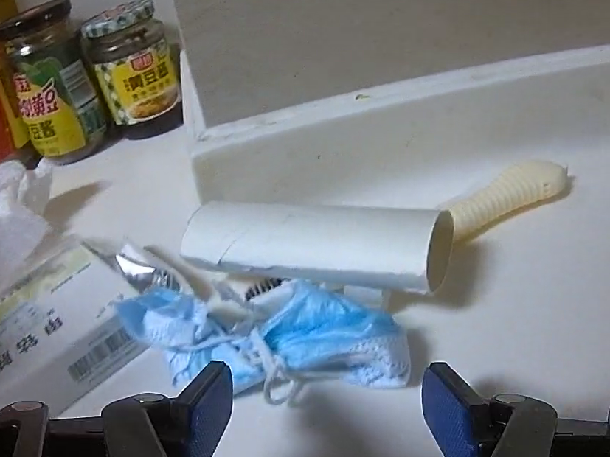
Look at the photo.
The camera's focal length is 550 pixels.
Which way would a fan aimed from the blue face mask at the white cardboard tube push the air, left or right as seen by the camera? -> Right.
For someone facing the camera, would it be right to tell them the white cardboard tube is on their left compared to the blue face mask? -> Yes.
